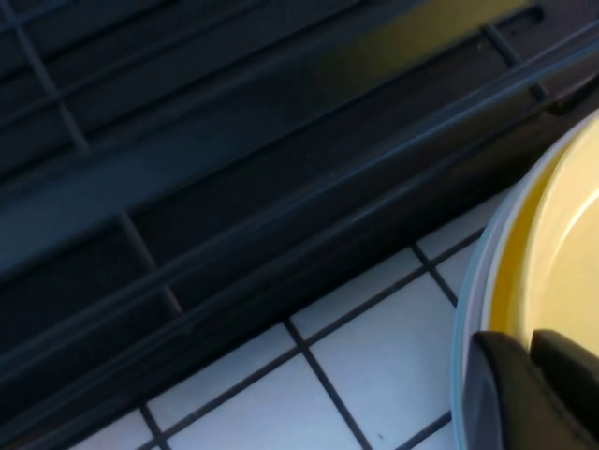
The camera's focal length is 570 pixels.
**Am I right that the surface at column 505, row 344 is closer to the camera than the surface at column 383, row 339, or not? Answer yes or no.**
yes

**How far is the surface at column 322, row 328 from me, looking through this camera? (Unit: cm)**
24.2cm

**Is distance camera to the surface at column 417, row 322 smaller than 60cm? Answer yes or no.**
yes

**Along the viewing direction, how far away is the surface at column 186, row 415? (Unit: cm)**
22.6cm

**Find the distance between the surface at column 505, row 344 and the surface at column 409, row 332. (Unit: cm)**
14.0cm

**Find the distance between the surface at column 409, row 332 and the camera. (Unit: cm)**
24.5cm

